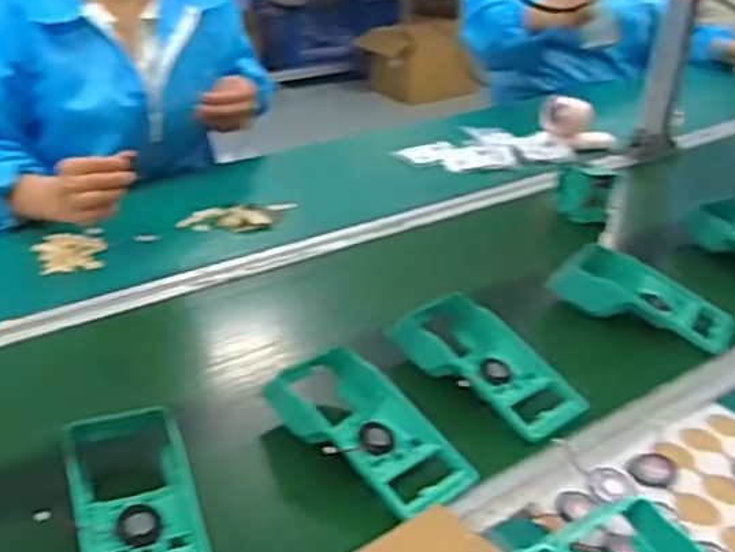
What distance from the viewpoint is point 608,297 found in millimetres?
939

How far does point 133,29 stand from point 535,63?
112.7 centimetres

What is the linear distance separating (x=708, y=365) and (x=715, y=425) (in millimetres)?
146

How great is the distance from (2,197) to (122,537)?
616 mm

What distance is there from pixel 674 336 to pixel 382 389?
36.8 centimetres

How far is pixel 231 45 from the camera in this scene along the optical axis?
4.438 feet

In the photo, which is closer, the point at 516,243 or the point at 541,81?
the point at 516,243

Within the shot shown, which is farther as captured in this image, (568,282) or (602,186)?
(602,186)

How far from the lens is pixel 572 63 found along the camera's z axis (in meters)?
1.953

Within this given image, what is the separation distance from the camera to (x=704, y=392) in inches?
32.73

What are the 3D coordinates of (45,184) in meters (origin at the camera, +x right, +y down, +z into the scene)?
(-0.381, -0.109, 0.986)

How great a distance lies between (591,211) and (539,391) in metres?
0.460

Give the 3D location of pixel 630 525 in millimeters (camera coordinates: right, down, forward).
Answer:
(189, 180, 609)

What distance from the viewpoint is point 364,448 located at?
2.270ft

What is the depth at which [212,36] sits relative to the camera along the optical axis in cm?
127.1

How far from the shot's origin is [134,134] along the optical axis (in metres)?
1.157

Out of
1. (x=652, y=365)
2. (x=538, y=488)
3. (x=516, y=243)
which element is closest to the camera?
(x=538, y=488)

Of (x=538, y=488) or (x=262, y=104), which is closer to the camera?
(x=538, y=488)

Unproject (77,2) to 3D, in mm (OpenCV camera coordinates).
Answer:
(-391, -369, 1129)

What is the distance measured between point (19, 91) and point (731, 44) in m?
1.521

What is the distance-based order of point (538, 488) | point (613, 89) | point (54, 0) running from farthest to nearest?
point (613, 89) > point (54, 0) > point (538, 488)

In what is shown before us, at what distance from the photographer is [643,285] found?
96.3 centimetres

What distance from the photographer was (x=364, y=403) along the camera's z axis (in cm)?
74.9
